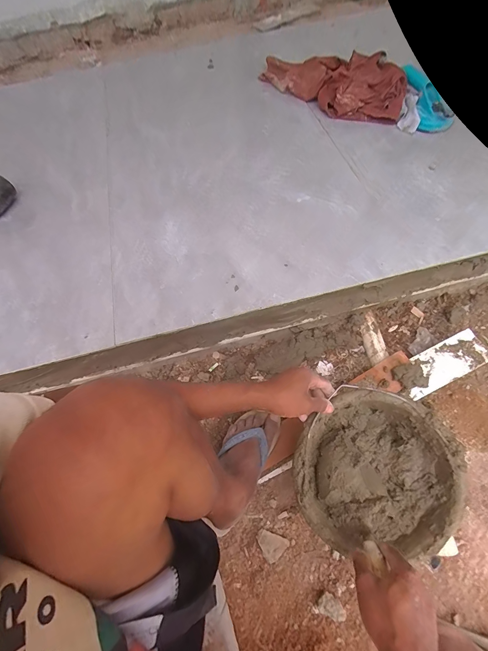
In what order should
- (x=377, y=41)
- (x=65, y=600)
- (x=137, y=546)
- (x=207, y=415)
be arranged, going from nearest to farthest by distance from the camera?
(x=65, y=600) → (x=137, y=546) → (x=207, y=415) → (x=377, y=41)

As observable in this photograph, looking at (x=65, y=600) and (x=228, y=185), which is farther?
(x=228, y=185)

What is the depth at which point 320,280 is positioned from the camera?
1.898 feet

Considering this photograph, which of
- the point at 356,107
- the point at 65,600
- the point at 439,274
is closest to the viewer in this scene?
the point at 65,600

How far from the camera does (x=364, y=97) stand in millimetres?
790

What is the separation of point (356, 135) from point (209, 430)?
84.5cm

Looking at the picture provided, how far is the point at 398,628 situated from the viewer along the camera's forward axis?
0.999 feet

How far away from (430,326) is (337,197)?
398 mm

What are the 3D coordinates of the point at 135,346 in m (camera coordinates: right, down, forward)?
(-0.212, 0.042, 0.575)

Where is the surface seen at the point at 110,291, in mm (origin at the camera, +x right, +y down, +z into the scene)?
(-273, -70, 604)

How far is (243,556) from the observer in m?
0.564

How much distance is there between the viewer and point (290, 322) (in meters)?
0.660

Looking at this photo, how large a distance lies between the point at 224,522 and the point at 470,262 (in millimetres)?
724

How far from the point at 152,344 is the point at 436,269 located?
0.598 metres

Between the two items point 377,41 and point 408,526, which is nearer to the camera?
point 408,526

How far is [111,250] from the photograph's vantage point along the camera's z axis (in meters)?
0.647

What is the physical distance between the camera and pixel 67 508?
183 mm

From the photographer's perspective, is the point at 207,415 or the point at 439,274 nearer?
the point at 207,415

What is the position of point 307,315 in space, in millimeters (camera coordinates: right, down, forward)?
(140, -23, 653)

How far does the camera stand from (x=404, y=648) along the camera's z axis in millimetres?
293

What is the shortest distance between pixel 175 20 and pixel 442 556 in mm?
2003

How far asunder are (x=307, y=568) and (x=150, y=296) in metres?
0.601

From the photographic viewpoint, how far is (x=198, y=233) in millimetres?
656
